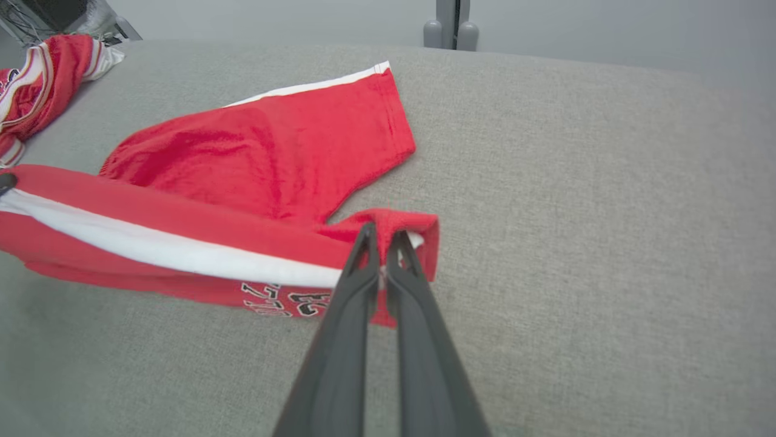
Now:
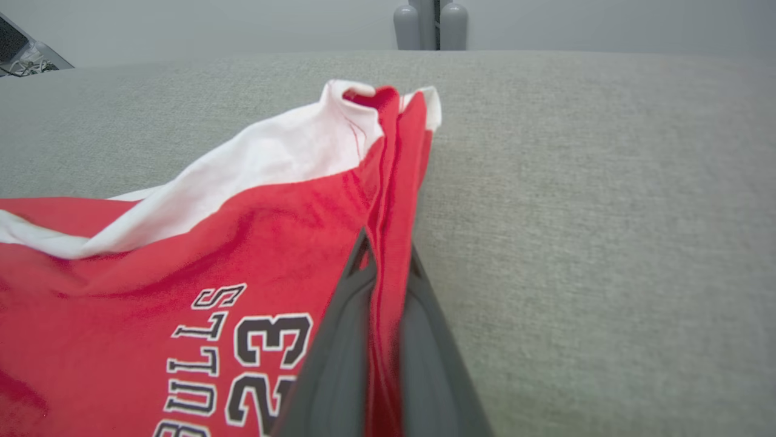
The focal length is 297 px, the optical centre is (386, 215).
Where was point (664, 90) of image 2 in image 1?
[577, 75]
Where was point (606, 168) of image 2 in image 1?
[537, 106]
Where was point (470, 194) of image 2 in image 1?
[470, 113]
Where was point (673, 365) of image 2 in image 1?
[551, 176]
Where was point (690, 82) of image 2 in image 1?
[593, 73]
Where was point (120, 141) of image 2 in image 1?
[264, 81]
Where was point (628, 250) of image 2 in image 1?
[540, 137]
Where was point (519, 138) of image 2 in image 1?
[497, 92]
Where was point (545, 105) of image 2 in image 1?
[513, 78]
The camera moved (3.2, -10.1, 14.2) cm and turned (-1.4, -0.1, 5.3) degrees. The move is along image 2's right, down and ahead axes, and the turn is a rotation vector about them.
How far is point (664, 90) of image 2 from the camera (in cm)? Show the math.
Match in image 1: (577, 75)
Lens distortion: too large to triangulate
Depth by eye ≈ 15.5 cm
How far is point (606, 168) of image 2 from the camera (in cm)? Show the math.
Match in image 1: (537, 106)
Lens distortion: small
Corrected for the turn = (537, 106) rotated by (1.4, 0.1, -5.3) degrees = (528, 84)
Shift in y = 84 - 168 = -84 px
Pixels from centre = 84 - 215 = -131 px
Depth = (focal length · move down - pixels from centre · move ahead) / shift = (297 · (-10.1) - (-131) · 14.2) / (-84) = (-2999.7 - (-1860.2)) / (-84) = -1139.5 / (-84) = 13.6 cm
